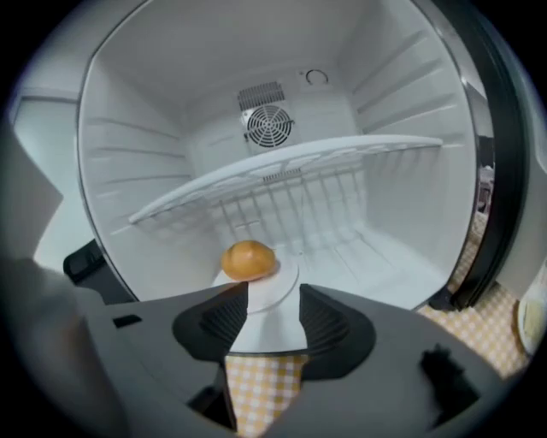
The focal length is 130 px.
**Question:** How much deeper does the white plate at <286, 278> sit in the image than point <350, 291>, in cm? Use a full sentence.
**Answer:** The depth offset of the white plate at <286, 278> relative to point <350, 291> is 5.9 cm.

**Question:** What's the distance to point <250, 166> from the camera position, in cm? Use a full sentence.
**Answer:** In this image, the depth of point <250, 166> is roughly 8.2 cm.

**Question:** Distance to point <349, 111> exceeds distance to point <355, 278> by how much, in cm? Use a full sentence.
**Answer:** The extra depth of point <349, 111> over point <355, 278> is 3.1 cm.

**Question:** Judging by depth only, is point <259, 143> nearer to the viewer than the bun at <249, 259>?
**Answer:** No.

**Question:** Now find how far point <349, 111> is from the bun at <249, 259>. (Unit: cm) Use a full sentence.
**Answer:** The Euclidean distance from the bun at <249, 259> to point <349, 111> measures 32.8 cm.

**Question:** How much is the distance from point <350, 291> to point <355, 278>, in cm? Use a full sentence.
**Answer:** The distance of point <350, 291> from point <355, 278> is about 2.4 cm.

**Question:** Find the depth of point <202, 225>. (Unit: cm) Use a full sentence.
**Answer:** Point <202, 225> sits 24.0 cm from the camera.

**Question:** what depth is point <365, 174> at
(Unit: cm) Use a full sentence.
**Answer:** By my estimate, point <365, 174> is 23.2 cm from the camera.

